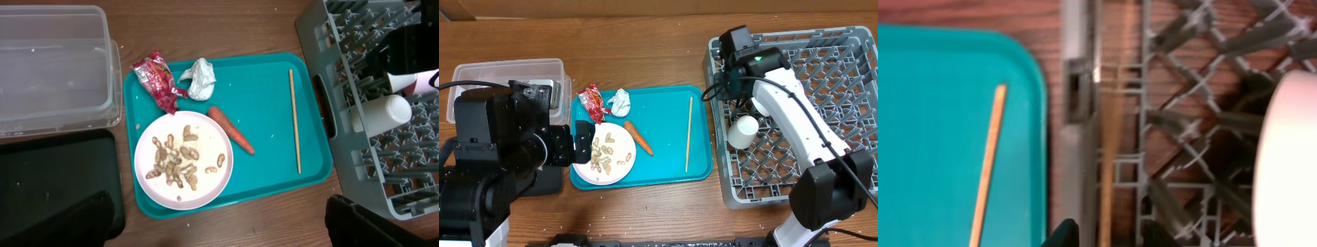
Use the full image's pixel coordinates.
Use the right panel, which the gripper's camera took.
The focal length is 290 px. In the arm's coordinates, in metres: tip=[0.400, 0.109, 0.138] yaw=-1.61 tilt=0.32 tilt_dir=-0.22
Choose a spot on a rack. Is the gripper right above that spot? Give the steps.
Rack: at (1077, 23)
Spot straight below the gripper: (1101, 156)
Gap right in the image ≈ -0.012 m
Gap up in the image ≈ 0.079 m
Image right, in the arm's axes = (cos(yaw), sin(yaw)) = (cos(-1.61), sin(-1.61)) = (-0.039, -0.999)
Image up, in the arm's axes = (-sin(yaw), cos(yaw)) = (0.999, -0.039)
Move = gap right × image right + gap up × image up = -0.012 × (-0.039, -0.999) + 0.079 × (0.999, -0.039) = (0.079, 0.009) m
Goal = tip + move = (0.400, 0.109) + (0.079, 0.009) = (0.479, 0.118) m
Distance to move = √(0.079² + 0.009²) = 0.080 m
Lined up (within 0.02 m)? 0.080 ≥ 0.02, so no
